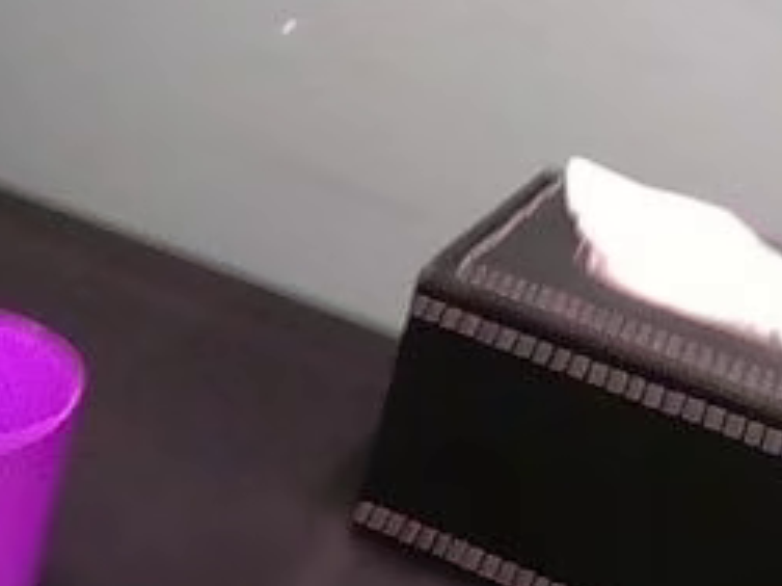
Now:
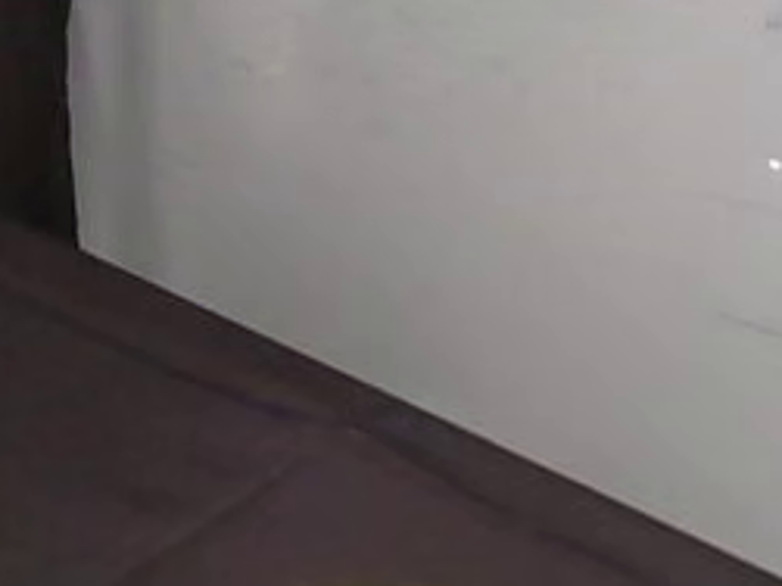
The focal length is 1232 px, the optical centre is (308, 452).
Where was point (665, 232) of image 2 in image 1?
[206, 87]
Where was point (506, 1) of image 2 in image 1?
out of view
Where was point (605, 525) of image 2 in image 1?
[144, 253]
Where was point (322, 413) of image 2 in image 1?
out of view
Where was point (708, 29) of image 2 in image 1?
out of view
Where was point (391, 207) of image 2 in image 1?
out of view
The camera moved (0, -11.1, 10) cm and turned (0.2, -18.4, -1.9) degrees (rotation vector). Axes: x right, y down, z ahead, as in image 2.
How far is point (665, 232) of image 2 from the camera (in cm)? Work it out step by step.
In image 1: (206, 87)
Lens distortion: small
Corrected for the turn = (206, 87) rotated by (-0.2, 18.4, 1.9) degrees = (620, 85)
Shift in y = 85 − 232 = -147 px
Pixels from centre = 85 − 452 = -367 px
Depth = (focal length × move down − pixels from centre × move ahead) ÷ shift = (1232 × (-11.1) − (-367) × 10) ÷ (-147) = (-13675.2 − (-3670)) ÷ (-147) = -10005.2 ÷ (-147) = 68.1 cm
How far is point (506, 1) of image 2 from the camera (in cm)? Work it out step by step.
In image 1: out of view, so can't triangulate
Depth by eye ≈ 69.4 cm
